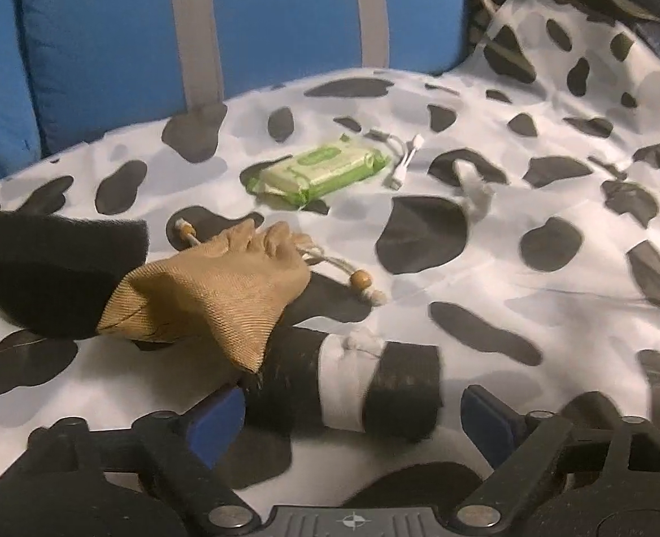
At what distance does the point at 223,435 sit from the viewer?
0.368 feet

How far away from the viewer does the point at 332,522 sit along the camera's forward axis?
5.8 cm

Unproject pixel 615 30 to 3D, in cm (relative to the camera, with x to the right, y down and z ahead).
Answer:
(37.8, -33.4, 40.4)

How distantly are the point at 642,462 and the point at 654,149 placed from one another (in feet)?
1.551

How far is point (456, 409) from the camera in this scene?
0.182m

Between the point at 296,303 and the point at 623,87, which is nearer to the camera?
the point at 296,303

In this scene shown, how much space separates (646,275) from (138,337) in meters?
0.315

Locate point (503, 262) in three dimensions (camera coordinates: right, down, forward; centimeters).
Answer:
(11.3, -0.5, 25.9)

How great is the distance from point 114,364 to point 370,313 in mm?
145

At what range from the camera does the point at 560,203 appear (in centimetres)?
28.1

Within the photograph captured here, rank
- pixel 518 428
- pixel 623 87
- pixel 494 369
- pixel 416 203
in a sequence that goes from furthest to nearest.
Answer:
1. pixel 623 87
2. pixel 416 203
3. pixel 494 369
4. pixel 518 428

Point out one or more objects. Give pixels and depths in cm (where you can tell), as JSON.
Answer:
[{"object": "cow-print sheet", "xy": [555, 314], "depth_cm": 22.3}, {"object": "white adapter cable", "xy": [405, 164]}, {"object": "tan drawstring pouch", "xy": [210, 297], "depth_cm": 15.4}, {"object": "white band", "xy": [351, 388]}]

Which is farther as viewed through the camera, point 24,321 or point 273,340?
point 24,321

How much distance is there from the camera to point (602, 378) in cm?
18.6

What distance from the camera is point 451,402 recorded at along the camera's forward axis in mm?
186

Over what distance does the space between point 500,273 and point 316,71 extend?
0.345 m

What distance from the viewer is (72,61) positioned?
34.0 cm

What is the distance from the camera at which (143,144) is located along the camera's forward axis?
38.5cm
